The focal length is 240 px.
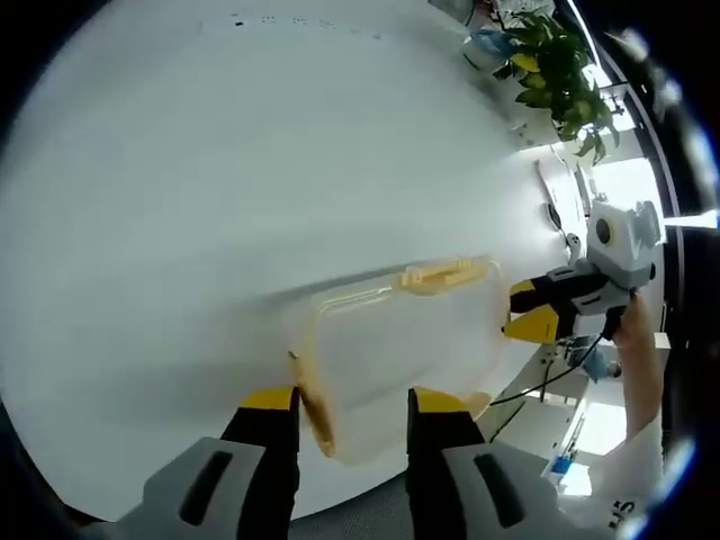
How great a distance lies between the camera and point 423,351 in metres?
0.23

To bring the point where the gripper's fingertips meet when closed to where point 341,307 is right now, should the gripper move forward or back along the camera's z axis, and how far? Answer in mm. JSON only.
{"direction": "forward", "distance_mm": 62}

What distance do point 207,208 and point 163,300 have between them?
0.238ft

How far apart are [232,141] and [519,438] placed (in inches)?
102.47

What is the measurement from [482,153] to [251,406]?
1.364ft

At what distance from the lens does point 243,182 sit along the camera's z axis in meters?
0.15

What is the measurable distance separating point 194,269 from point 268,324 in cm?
6.7

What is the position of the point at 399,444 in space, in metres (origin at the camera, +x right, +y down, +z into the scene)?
(0.048, 0.184, 0.212)

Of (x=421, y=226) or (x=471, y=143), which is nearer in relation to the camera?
(x=421, y=226)

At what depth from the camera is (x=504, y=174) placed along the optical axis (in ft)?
1.10

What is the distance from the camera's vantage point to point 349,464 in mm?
184

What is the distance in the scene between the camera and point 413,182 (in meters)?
0.23

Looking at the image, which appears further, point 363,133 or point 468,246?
point 468,246

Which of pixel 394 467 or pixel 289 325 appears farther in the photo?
pixel 394 467

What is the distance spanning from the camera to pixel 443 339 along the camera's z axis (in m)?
0.24

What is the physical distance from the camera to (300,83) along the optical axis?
6.79 inches

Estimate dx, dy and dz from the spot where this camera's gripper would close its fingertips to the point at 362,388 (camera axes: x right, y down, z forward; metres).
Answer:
(0.008, 0.046, 0.068)

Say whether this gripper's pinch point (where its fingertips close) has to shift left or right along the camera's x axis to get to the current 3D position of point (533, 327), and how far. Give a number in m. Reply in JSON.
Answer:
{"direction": "right", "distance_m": 0.146}

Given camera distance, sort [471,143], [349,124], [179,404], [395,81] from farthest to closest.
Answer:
[471,143], [395,81], [349,124], [179,404]

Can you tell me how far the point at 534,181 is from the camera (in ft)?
1.40

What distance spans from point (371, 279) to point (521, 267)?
30.9 cm

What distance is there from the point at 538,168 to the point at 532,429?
2.31 meters

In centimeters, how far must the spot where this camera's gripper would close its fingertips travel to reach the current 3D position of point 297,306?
6.8

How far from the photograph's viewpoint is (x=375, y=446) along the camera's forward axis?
0.20 m

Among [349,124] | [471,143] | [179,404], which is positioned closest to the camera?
[179,404]

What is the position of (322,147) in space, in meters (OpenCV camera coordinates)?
(-0.029, -0.112, 0.182)

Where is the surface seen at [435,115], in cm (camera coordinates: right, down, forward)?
(10.9, -22.3, 25.7)
